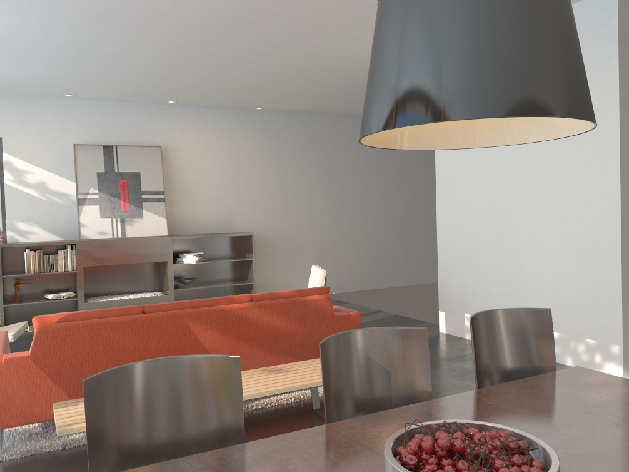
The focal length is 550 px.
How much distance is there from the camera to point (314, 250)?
31.6ft

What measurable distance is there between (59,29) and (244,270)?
4.63 metres

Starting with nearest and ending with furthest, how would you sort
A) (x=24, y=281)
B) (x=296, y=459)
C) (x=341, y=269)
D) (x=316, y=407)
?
(x=296, y=459)
(x=316, y=407)
(x=24, y=281)
(x=341, y=269)

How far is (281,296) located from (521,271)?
2.58 meters

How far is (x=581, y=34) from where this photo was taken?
468 cm

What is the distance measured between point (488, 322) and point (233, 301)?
2011 millimetres

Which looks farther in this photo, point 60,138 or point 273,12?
point 60,138

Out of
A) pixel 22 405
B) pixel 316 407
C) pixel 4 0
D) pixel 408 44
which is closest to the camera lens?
pixel 408 44

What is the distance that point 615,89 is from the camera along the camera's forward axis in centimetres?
443

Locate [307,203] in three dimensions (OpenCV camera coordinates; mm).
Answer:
(-124, -566, 9552)

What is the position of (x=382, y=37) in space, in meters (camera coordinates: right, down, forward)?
(0.16, -0.47, 1.30)

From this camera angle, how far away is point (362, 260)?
10100 mm

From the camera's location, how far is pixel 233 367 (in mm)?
1810

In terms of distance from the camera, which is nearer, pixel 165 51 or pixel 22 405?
pixel 22 405

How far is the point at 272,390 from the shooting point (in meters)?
3.39

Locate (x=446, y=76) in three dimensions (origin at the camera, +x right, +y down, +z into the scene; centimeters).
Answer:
(28, -33, 115)

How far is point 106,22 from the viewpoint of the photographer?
4.82 metres

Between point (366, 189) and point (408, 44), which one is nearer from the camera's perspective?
point (408, 44)

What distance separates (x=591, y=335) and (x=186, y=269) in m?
5.70

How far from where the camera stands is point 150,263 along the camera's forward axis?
25.3ft

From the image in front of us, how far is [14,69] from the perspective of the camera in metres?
6.21

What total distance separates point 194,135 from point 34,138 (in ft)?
7.33

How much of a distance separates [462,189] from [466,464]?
16.3 ft
